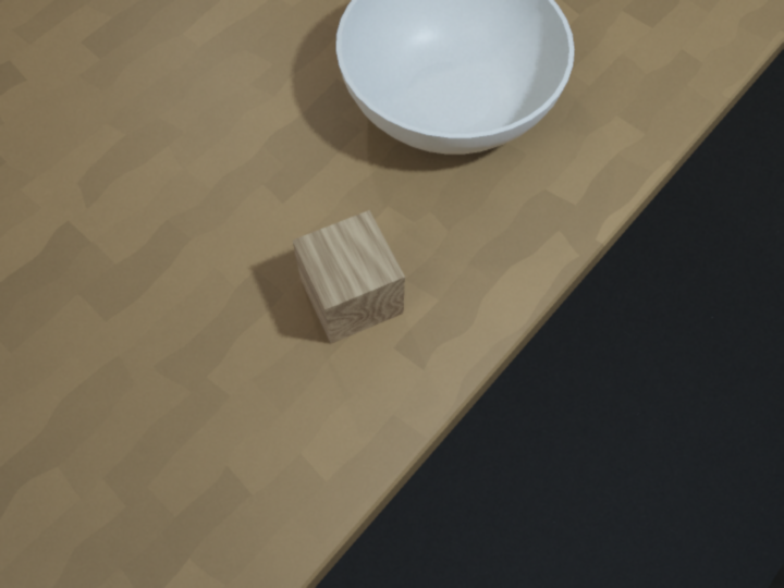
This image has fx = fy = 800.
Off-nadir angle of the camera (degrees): 26
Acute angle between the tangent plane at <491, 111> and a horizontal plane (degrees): 8
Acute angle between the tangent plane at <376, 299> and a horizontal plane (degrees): 90
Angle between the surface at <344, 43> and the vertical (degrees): 15
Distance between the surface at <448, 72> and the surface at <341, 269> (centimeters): 21
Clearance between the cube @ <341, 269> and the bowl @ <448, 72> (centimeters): 6
